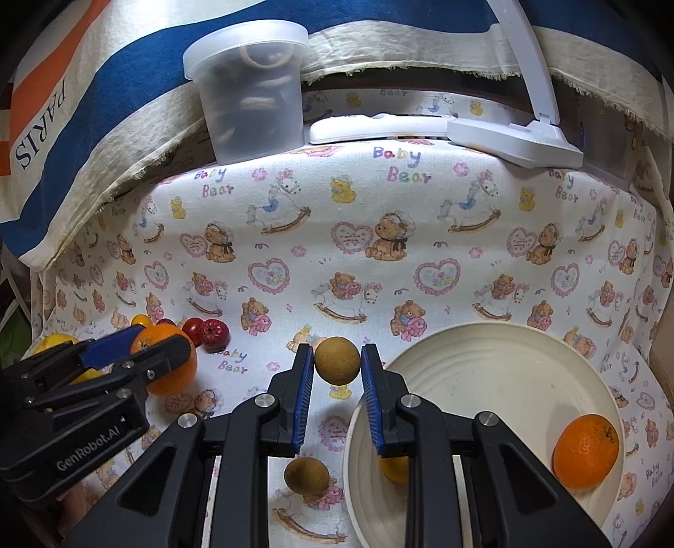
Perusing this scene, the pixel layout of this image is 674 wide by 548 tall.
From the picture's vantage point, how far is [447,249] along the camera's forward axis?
17.5cm

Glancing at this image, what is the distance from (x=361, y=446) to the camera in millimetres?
119

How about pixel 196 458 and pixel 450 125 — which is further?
pixel 450 125

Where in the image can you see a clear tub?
[253, 97]

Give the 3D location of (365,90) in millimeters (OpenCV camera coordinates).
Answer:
(29, -201, 213)

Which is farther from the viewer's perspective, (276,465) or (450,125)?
(450,125)

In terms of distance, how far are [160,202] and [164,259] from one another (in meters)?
0.059

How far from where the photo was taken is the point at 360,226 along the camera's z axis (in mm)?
172

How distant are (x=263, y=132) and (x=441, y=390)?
222 millimetres

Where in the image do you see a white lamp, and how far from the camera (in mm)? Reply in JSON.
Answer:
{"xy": [518, 139], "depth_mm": 111}

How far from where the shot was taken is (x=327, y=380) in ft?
0.411

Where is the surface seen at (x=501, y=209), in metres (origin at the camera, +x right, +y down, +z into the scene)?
(0.115, -0.053, 0.149)

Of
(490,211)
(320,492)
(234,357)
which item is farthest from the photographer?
(234,357)

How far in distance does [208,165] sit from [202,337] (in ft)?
0.487

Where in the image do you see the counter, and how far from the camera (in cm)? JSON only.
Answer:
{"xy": [337, 236], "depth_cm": 17.9}

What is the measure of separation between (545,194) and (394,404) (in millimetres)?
180

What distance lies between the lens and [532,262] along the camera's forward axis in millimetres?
168

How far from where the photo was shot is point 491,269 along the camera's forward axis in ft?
0.579

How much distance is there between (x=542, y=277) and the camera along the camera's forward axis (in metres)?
0.172

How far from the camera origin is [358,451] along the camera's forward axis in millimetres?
116
